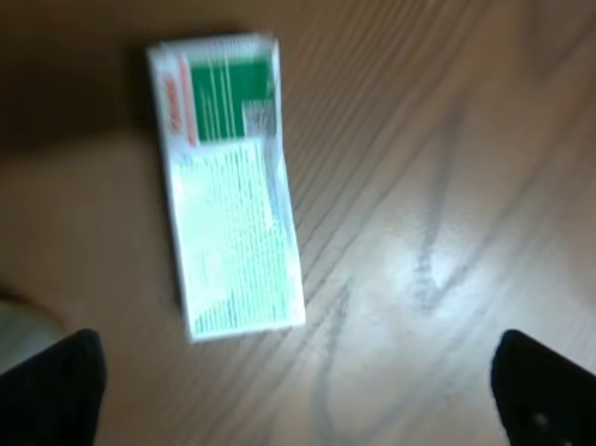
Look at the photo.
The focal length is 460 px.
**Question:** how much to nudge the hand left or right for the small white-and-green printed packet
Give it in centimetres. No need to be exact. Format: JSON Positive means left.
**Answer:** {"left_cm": 3}

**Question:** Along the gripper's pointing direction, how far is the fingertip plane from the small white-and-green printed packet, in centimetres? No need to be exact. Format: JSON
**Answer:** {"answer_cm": 10}

